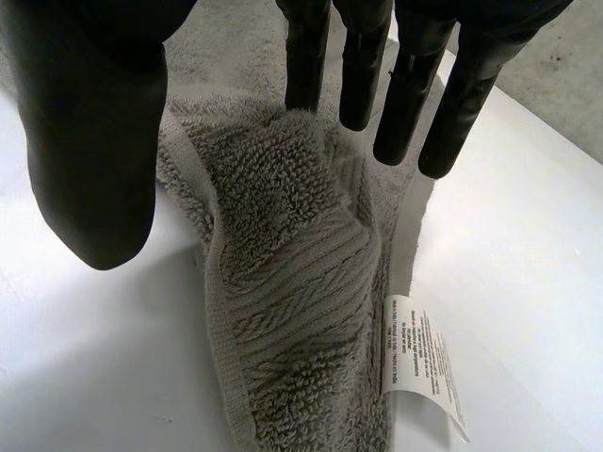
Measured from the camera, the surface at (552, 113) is 0.585 metres away.
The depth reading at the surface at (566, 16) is 0.539 metres.
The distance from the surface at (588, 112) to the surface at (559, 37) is 0.121 metres.
